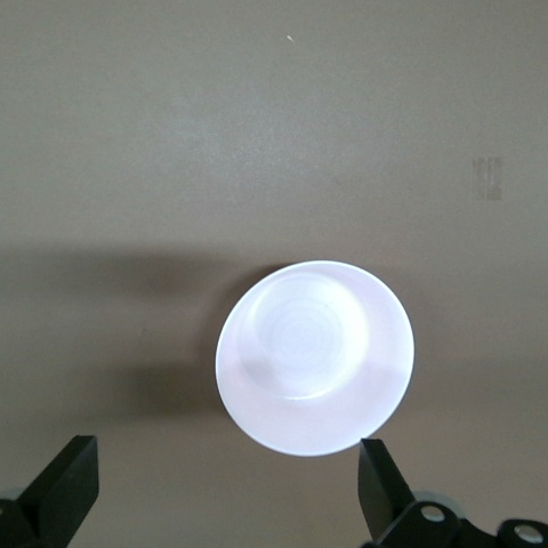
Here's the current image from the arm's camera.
### Next target the white bowl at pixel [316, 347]: what gripper-frame move gets the fingertips there?
2.0 inches right, 0.1 inches up and 5.4 inches forward from the fingertips.

